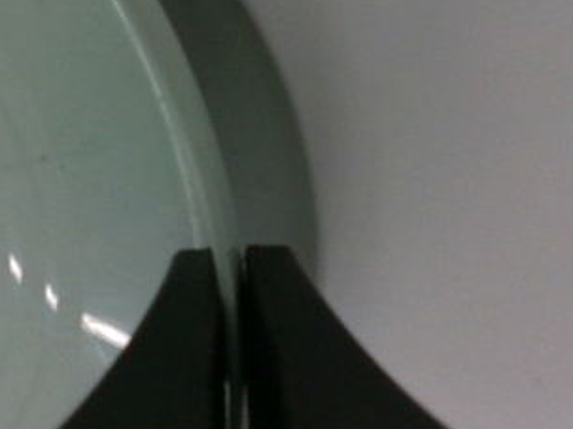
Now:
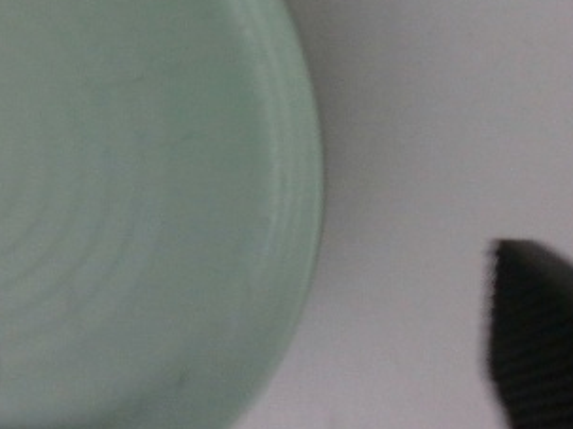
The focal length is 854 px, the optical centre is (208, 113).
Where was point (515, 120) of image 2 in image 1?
[490, 151]
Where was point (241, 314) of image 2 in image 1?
hidden
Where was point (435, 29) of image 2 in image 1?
[400, 60]
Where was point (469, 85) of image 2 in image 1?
[440, 117]
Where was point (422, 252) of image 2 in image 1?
[402, 294]
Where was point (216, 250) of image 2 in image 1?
hidden
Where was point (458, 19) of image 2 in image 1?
[424, 49]
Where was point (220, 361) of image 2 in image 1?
hidden
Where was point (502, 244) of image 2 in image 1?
on the gripper
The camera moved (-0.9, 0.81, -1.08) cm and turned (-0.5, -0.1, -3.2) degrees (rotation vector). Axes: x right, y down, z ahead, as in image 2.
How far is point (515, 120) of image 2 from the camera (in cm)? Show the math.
In image 1: (490, 151)
Lens distortion: small
With the camera's turn undone = (490, 151) rotated by (0.5, 0.1, 3.2) degrees = (489, 159)
Parallax in y = 159 − 120 = 39 px
Pixels from centre = 159 − 113 = 46 px
Depth = (focal length × move down − pixels from centre × move ahead) ÷ parallax = (854 × 0.81 − 46 × (-1.08)) ÷ 39 = (691.74 − (-49.68)) ÷ 39 = 741.42 ÷ 39 = 19.0 cm
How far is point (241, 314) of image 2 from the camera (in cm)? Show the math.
In image 1: hidden, so can't triangulate
Estimated depth ≈ 20.7 cm
